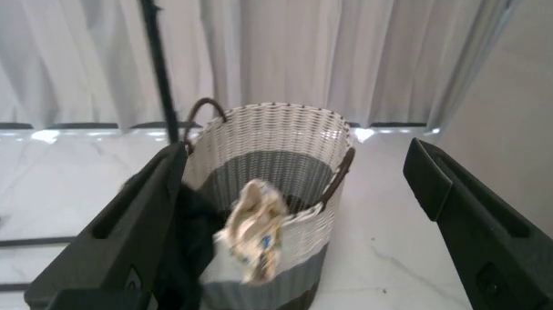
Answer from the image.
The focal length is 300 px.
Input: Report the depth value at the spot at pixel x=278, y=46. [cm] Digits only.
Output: 132.3
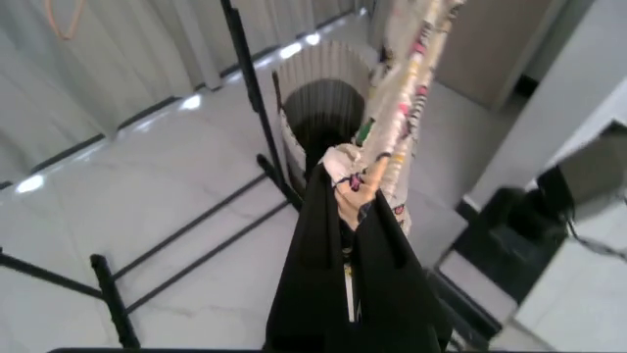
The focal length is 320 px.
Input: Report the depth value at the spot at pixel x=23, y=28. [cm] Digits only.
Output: 110.1
